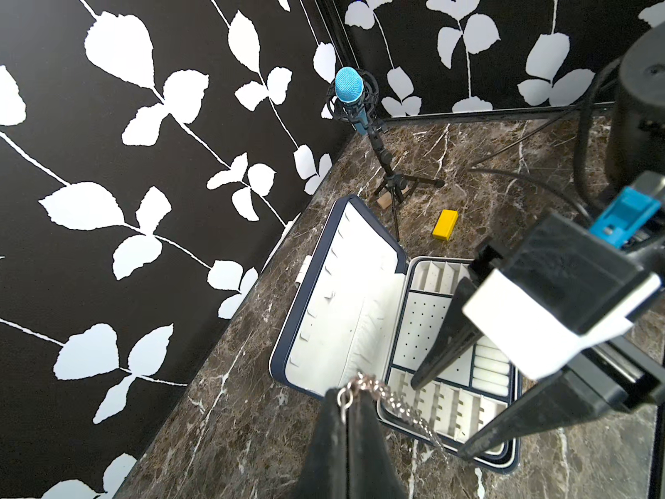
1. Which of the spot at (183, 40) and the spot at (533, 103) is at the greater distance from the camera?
spot at (533, 103)
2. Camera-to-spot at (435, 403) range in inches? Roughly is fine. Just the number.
14
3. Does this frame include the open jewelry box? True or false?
True.
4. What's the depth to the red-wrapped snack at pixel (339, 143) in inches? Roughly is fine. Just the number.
Red-wrapped snack not found.
